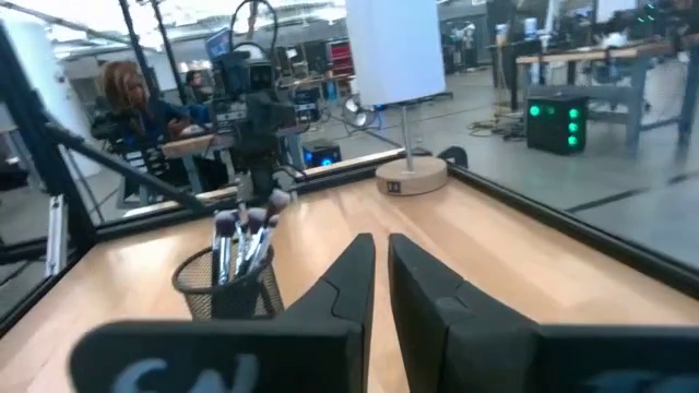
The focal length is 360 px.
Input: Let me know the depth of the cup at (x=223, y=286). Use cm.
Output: Depth: 30.9 cm.
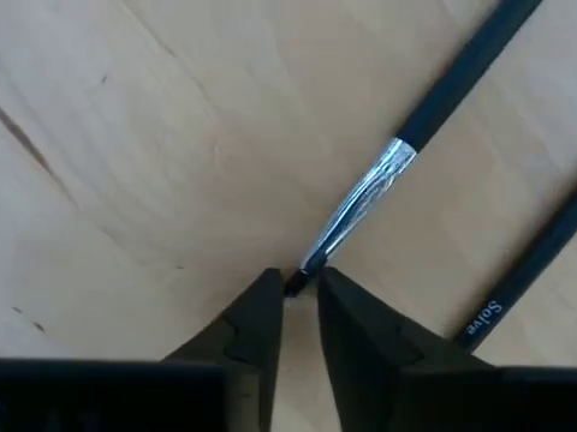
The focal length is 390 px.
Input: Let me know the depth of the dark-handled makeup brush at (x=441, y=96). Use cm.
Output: Depth: 9.4 cm.
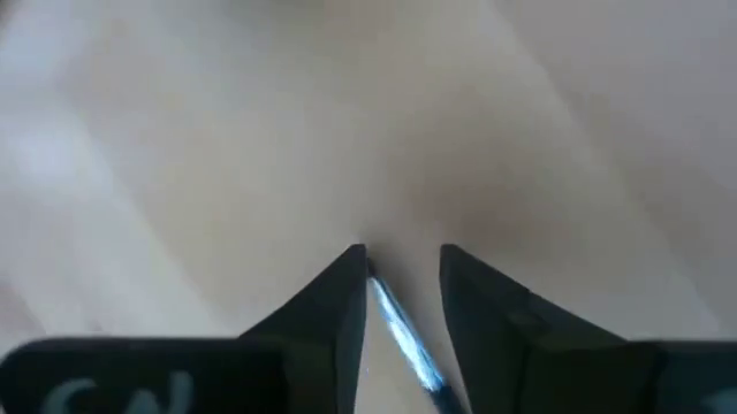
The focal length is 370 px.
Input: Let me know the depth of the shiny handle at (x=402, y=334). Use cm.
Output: Depth: 12.9 cm.
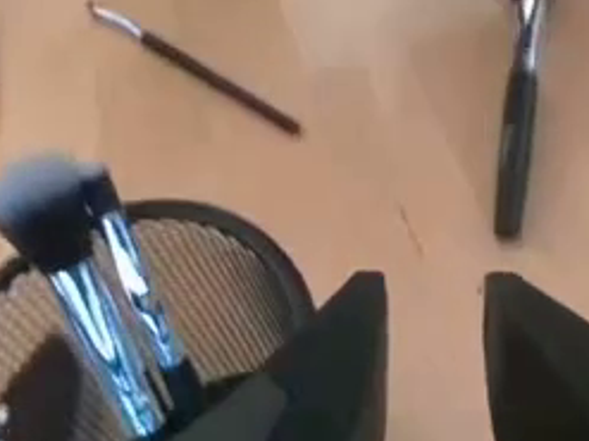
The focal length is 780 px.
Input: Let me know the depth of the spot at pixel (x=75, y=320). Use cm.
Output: Depth: 18.3 cm.
